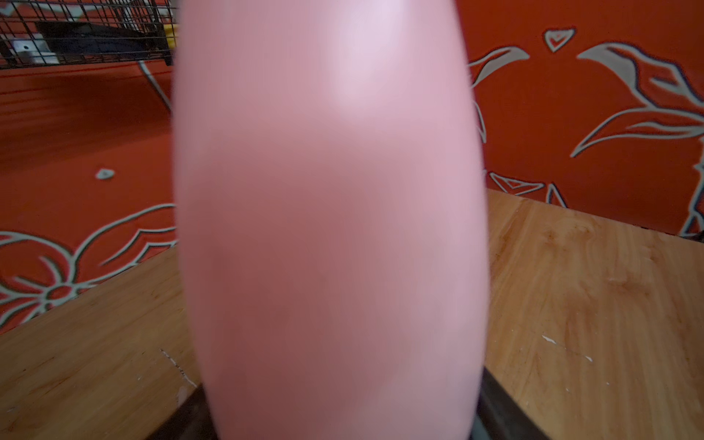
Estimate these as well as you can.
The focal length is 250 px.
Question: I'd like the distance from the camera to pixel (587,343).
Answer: 256 millimeters, roughly.

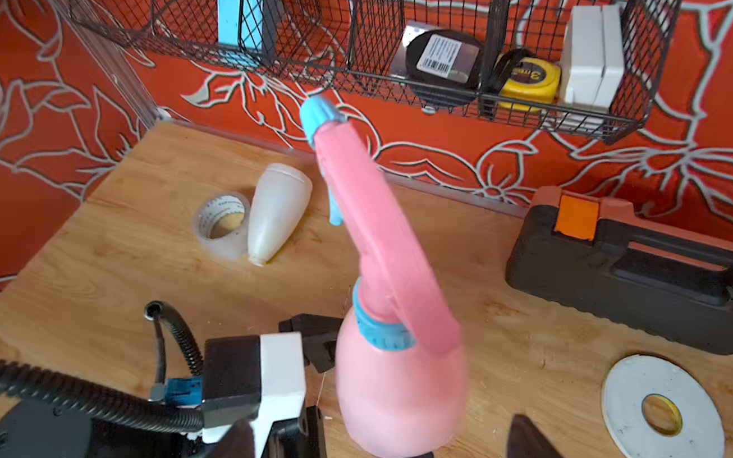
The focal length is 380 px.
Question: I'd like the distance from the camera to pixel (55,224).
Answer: 743 millimeters, roughly.

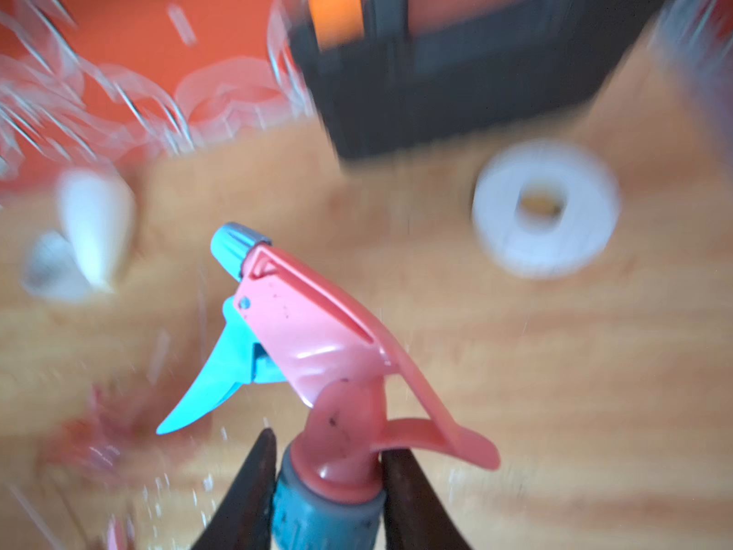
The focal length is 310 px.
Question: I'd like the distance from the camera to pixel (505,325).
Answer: 319 millimeters, roughly.

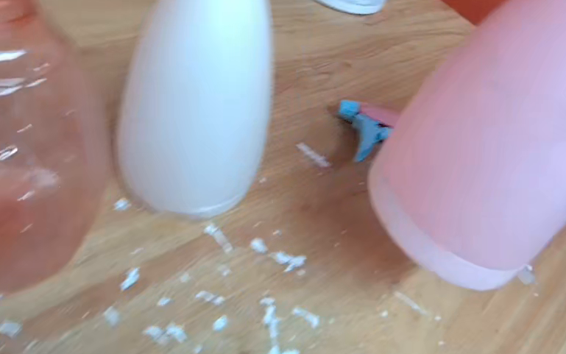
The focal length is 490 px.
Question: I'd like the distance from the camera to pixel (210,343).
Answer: 245 millimeters, roughly.

